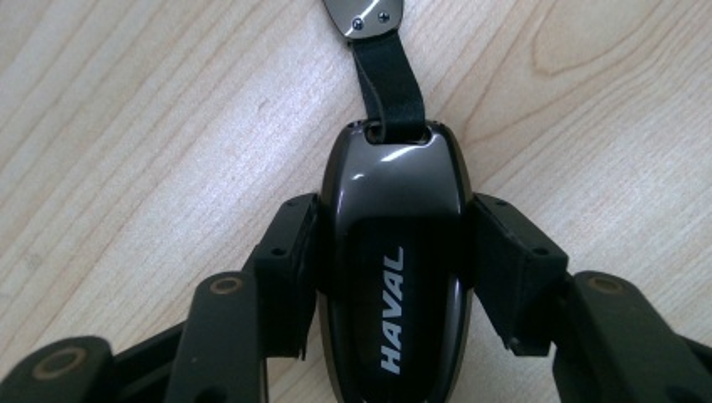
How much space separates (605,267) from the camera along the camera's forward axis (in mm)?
109

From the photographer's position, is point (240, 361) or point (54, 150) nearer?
point (240, 361)

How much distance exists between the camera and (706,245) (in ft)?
0.35

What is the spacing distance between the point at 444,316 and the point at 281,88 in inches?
2.91

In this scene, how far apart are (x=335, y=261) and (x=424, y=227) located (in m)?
0.02

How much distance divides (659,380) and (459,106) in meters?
0.07

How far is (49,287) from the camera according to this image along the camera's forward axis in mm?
112

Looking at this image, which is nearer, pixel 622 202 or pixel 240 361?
pixel 240 361

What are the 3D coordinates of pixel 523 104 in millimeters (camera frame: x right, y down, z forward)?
(48, -27, 102)

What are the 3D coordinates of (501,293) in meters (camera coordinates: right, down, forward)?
(0.031, 0.019, 0.076)

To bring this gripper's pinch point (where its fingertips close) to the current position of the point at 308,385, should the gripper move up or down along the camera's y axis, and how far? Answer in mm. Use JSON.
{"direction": "down", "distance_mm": 52}

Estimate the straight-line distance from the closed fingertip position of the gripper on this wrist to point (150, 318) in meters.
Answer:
0.08

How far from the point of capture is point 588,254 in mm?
108

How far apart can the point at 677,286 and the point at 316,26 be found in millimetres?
132

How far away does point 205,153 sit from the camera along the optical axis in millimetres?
105

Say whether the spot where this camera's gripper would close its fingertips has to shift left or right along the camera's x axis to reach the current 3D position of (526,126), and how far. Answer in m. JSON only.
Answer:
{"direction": "right", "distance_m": 0.038}

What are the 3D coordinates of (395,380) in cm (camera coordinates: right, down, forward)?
(1.0, 4.2, 8.5)

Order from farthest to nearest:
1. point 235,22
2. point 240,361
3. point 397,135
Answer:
1. point 235,22
2. point 397,135
3. point 240,361

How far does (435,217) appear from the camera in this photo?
8.0 centimetres

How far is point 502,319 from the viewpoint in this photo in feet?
0.25

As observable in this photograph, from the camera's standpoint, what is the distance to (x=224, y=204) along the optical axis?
0.353 ft

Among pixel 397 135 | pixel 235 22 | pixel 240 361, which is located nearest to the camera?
pixel 240 361

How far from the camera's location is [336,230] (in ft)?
0.27

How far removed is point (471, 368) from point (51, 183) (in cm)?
13.9

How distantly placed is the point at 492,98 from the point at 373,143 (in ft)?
0.14

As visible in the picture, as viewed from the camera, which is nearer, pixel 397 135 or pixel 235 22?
pixel 397 135

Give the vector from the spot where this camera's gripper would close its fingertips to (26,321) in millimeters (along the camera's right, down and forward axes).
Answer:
(-114, 31, 2)
